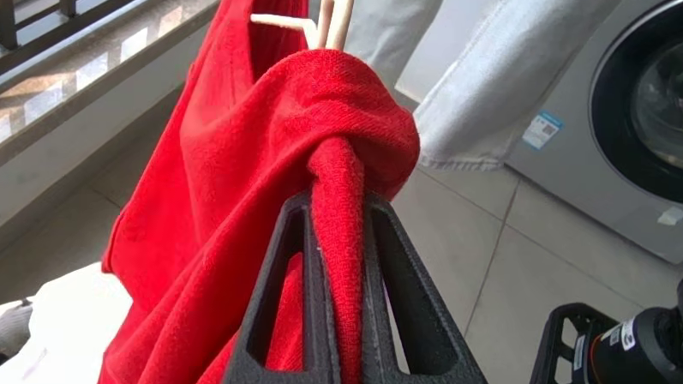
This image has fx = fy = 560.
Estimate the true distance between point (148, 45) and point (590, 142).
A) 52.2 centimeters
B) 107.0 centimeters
B)
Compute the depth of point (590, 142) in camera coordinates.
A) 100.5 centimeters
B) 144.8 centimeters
B)
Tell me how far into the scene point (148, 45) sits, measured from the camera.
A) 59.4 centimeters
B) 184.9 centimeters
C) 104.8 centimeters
C)
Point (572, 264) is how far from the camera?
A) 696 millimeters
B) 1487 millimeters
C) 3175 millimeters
B)
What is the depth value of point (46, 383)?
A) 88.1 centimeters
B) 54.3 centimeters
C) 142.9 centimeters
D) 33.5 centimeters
B)
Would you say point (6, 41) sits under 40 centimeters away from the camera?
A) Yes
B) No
B)
